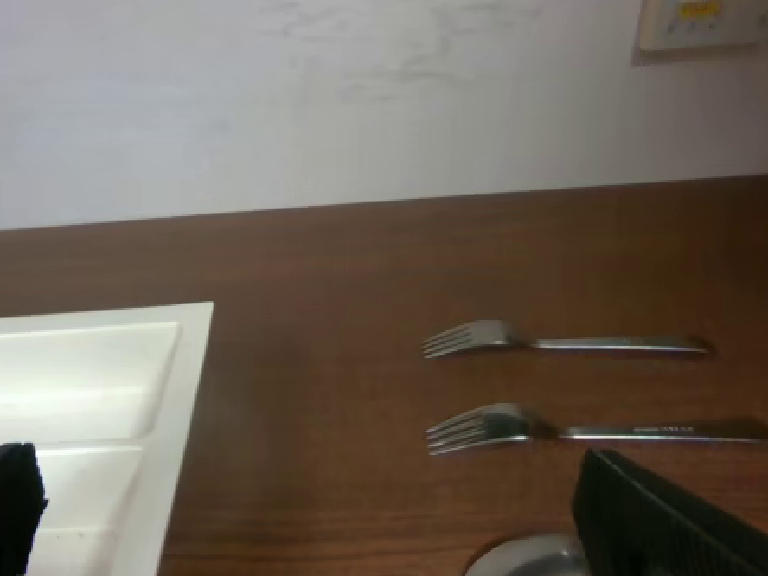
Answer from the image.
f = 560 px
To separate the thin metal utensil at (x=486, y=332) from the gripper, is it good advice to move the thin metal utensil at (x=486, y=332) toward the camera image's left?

no

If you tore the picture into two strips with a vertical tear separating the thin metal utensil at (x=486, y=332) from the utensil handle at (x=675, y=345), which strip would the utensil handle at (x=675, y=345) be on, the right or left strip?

right

